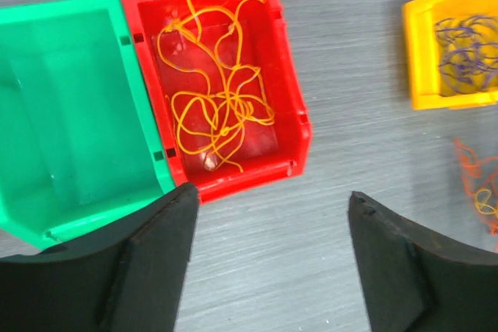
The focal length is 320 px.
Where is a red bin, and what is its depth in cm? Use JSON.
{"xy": [290, 89], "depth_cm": 26.9}
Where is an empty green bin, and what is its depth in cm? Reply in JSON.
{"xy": [41, 112], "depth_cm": 28.5}
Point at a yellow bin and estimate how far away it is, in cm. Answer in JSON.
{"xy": [416, 53], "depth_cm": 35.2}
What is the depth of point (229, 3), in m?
0.271
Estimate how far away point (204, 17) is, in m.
0.292
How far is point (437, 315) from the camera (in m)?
0.068
